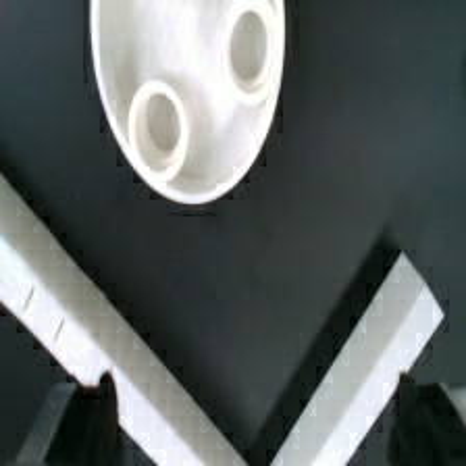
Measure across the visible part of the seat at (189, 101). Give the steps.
True size ≈ 9.4 cm
Opposite edges: (102, 101), (275, 101)
Apparent size = 275 − 102 = 173 px
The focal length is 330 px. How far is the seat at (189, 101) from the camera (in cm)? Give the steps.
Depth = focal length × true size / apparent size = 330 × 9.4 / 173 = 17.9 cm
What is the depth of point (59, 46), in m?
0.198
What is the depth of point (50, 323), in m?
0.201
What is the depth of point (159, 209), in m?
0.223
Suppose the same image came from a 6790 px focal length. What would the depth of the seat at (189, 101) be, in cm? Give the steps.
Depth = focal length × true size / apparent size = 6790 × 9.4 / 173 = 368.9 cm
